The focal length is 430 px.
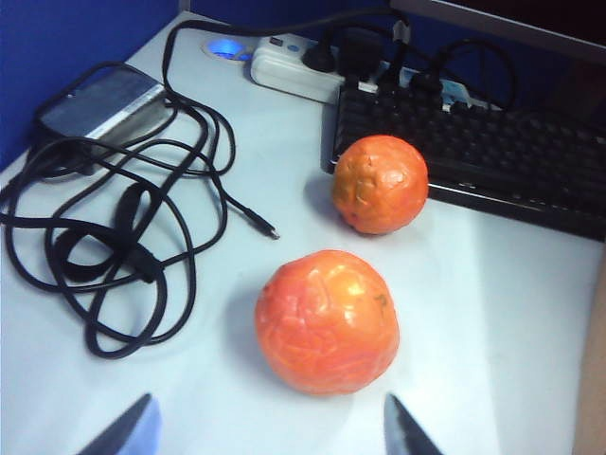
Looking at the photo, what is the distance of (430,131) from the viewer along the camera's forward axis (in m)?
0.427

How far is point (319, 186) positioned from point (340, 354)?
20.6 cm

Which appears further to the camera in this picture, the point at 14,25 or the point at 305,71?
the point at 305,71

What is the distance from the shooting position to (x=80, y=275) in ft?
0.826

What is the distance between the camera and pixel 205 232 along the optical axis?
1.022 ft

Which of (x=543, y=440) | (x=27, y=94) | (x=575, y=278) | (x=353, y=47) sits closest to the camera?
(x=543, y=440)

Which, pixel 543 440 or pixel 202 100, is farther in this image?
pixel 202 100

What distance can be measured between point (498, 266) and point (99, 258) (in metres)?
0.304

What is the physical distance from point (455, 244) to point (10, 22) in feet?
1.187

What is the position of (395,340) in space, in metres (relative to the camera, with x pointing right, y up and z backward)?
(0.043, -0.058, -0.222)

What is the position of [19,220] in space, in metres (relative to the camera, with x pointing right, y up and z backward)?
(-0.166, 0.005, -0.245)

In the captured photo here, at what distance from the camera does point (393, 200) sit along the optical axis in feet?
1.016

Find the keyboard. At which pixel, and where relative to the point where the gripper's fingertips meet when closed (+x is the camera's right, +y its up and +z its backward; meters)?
(492,157), offset (0.185, 0.106, -0.323)

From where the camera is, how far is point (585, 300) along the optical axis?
358mm

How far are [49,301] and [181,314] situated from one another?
0.237ft

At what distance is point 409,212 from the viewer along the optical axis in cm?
32.1

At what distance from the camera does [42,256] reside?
26.4 centimetres

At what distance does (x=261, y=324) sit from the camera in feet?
0.714
